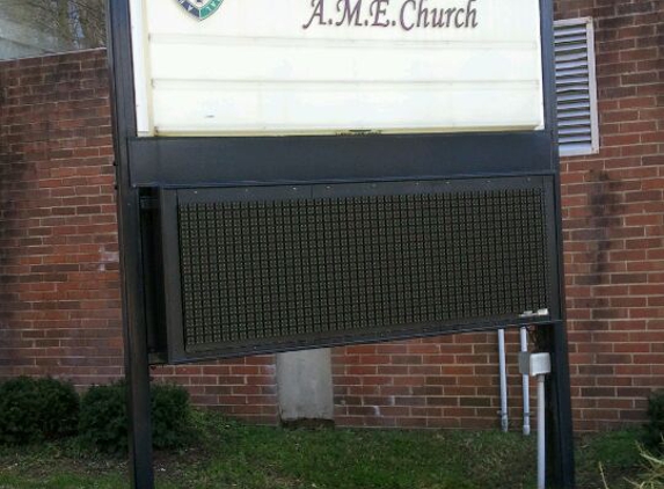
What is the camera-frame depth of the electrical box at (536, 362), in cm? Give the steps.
Edges: (518, 364), (550, 364)
True size across the line of sight: about 20.2 cm
Size in pixels = 550 - 518 = 32 px
Focal length: about 810 px
Distance = focal length * true size / size in pixels = 810 * 20.2 / 32 = 511.3 cm
